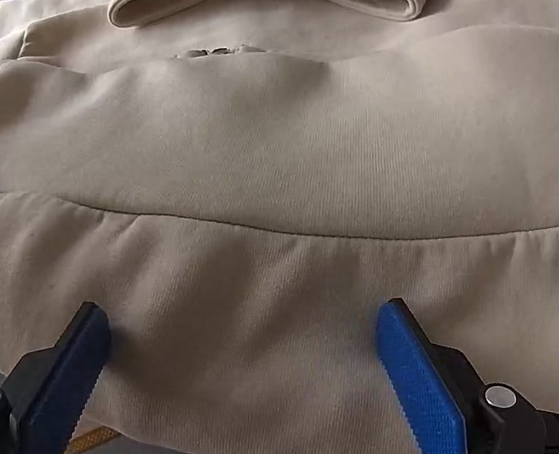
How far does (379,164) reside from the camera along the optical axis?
132 millimetres

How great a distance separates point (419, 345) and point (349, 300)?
29 mm

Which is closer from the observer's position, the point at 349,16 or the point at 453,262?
the point at 453,262

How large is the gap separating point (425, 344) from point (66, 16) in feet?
0.909

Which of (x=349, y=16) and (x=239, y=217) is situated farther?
(x=349, y=16)

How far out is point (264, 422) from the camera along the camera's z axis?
0.107 m

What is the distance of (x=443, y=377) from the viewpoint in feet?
0.268

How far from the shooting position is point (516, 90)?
13.3 centimetres

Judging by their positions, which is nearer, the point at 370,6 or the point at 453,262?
the point at 453,262

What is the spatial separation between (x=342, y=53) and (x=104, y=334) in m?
0.150

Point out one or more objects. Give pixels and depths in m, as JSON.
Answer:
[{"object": "cream garment", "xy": [269, 129], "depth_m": 0.146}]

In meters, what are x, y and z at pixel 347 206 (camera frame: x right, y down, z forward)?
(0.020, -0.006, 0.129)

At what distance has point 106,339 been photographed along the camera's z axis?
110 mm

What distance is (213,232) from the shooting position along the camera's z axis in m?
0.126

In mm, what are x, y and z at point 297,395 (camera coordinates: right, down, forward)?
(5, 44, 109)

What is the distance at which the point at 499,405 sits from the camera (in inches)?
2.78

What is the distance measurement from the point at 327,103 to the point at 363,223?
49 mm

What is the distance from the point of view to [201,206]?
0.134 metres
